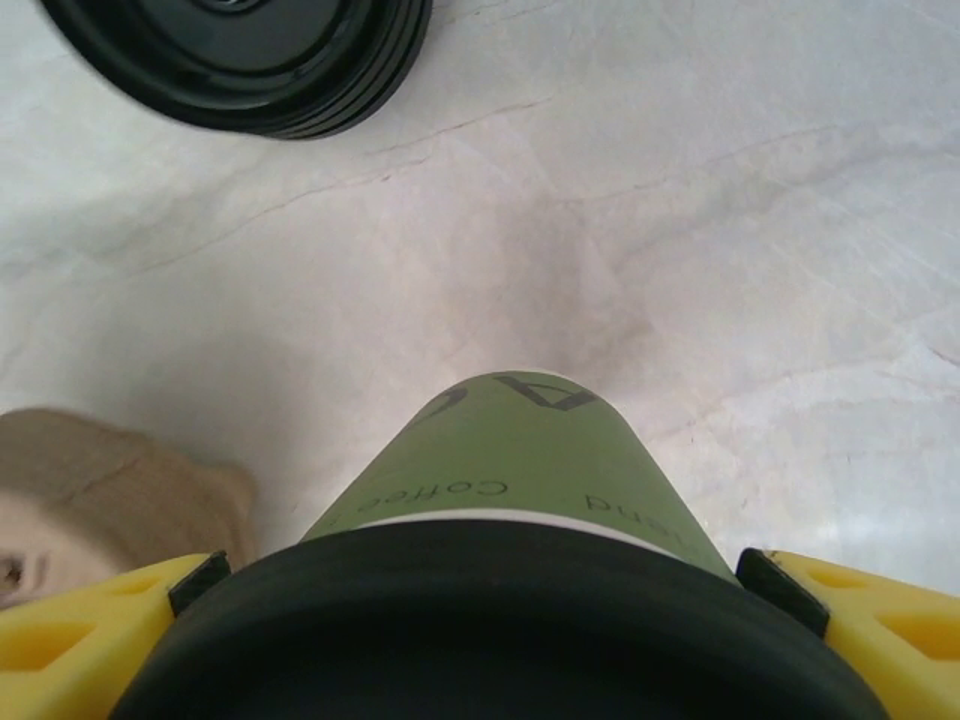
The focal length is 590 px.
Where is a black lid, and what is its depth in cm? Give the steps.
Location: (278, 68)
Edges: (98, 69), (408, 69)
Apparent size = 408 - 98 = 310 px
Physical size ≈ 7.9 cm
Distance from the camera = focal length · physical size / apparent size = 590 · 7.9 / 310 = 15.0 cm
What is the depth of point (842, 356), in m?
0.195
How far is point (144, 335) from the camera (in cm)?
22.1
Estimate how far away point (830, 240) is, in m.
0.188
